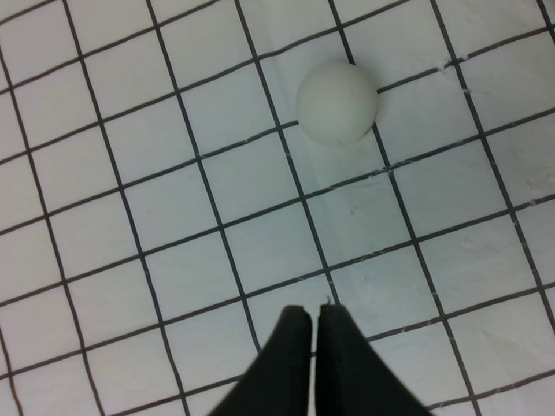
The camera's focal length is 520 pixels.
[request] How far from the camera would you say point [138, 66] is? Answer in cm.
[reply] About 29.7cm.
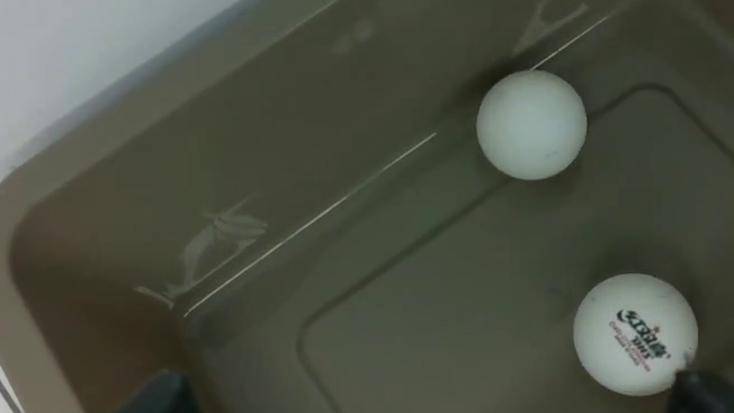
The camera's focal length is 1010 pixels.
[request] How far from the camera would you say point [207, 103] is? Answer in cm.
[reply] About 31.2cm.
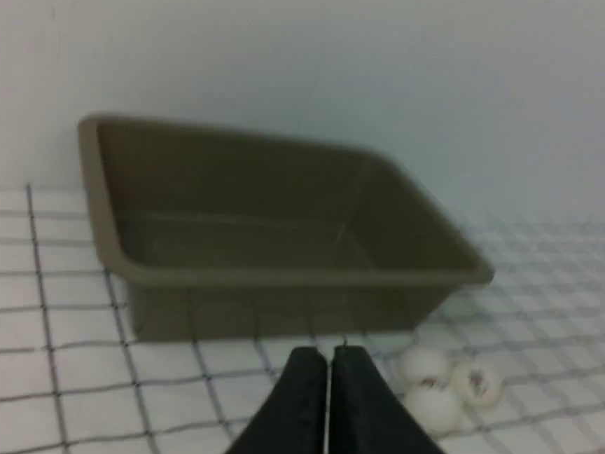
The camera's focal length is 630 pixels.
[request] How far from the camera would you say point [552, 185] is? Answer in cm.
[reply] About 78.2cm.
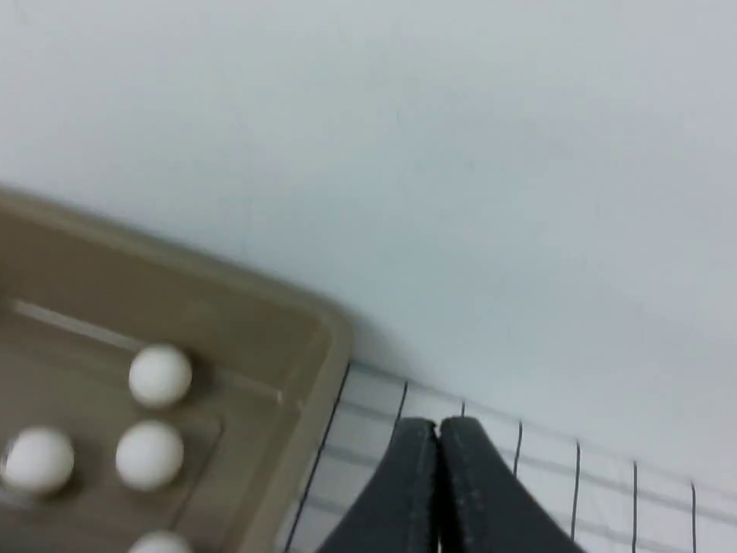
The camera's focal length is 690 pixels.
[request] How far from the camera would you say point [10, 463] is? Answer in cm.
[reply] About 42.9cm.
